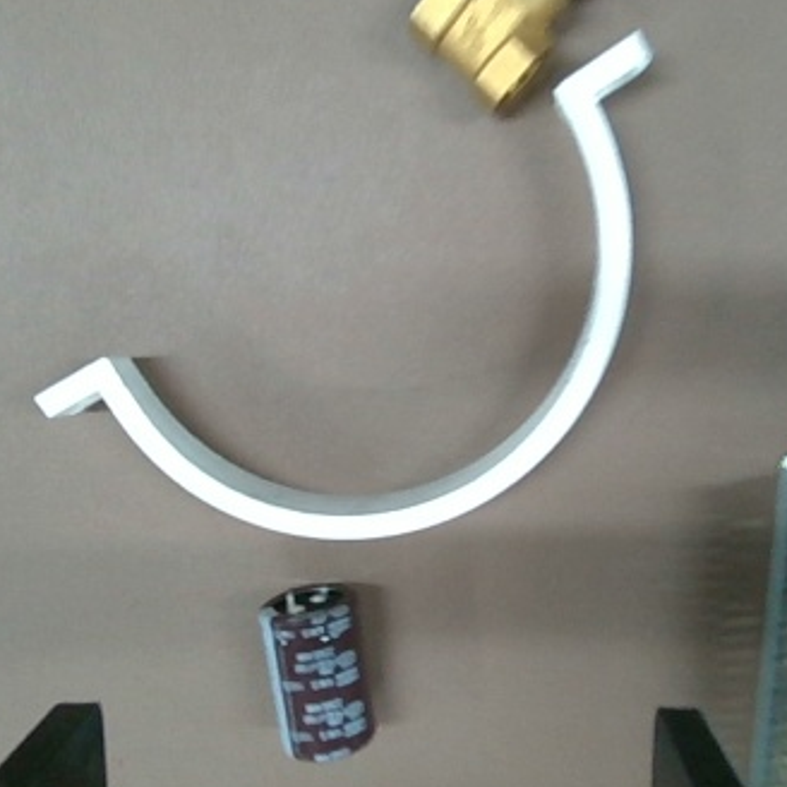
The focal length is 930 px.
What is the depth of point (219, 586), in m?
0.301
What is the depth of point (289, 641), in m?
0.273
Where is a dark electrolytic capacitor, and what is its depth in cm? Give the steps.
Pixel: (310, 625)
Edges: (302, 586), (333, 759)
Size in pixels = sqrt((333 - 302)^2 + (759 - 586)^2) = 176 px
Real size: about 5.2 cm
Depth = focal length * real size / size in pixels = 930 * 5.2 / 176 = 27.5 cm
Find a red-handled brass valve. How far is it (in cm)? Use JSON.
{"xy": [485, 13], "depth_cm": 24.4}
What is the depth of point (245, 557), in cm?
29.9
